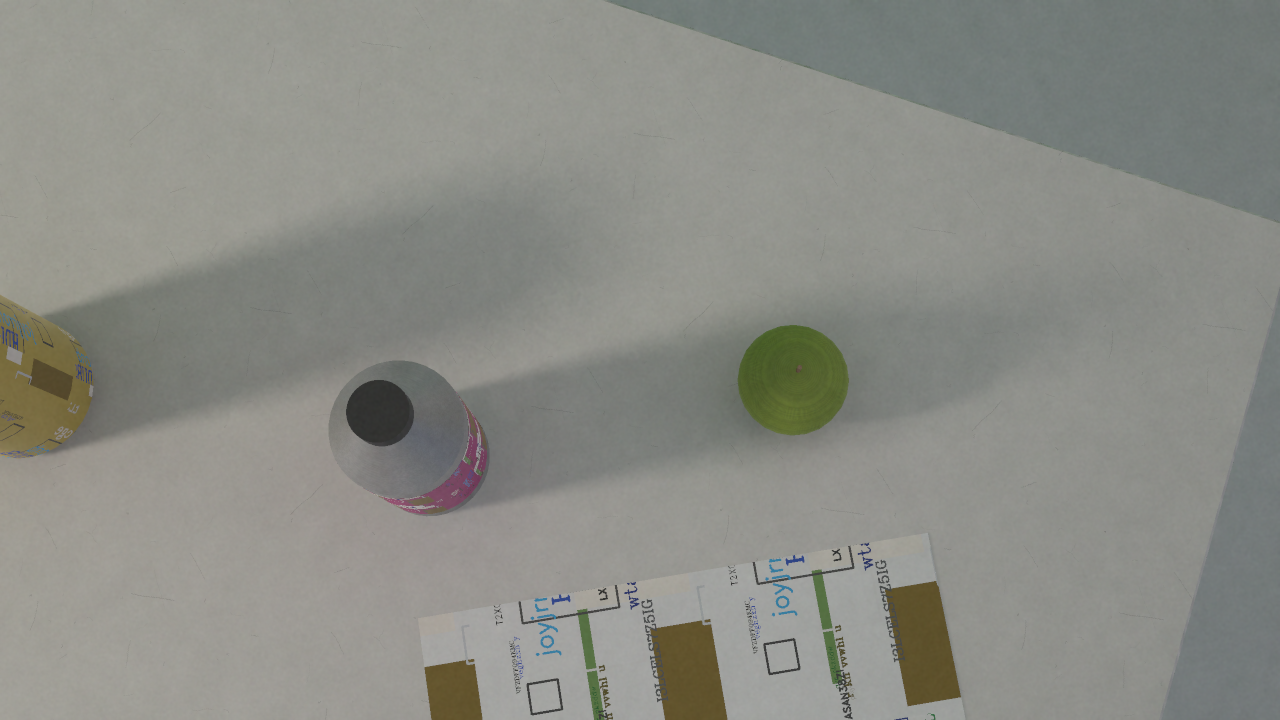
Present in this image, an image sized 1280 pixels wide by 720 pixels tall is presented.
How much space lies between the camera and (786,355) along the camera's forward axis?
31.75 inches

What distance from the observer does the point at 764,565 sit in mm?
840

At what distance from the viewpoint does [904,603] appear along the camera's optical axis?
835 millimetres

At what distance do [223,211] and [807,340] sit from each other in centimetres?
36.1

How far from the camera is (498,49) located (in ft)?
2.96

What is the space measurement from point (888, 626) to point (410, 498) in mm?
284

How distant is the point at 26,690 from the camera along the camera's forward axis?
2.722 feet

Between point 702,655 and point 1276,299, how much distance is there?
1.315 feet

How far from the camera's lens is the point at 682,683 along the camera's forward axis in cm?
82.7

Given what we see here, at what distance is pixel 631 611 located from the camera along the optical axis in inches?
32.89

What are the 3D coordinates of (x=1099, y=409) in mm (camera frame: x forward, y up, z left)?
(857, -29, -269)

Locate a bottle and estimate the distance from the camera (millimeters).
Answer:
(409, 438), 707 millimeters

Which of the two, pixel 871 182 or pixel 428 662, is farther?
pixel 871 182

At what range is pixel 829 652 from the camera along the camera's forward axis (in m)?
0.83

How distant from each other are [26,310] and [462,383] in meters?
0.24

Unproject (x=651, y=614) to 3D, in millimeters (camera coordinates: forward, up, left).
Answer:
(835, -145, -7)

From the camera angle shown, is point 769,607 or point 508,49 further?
point 508,49
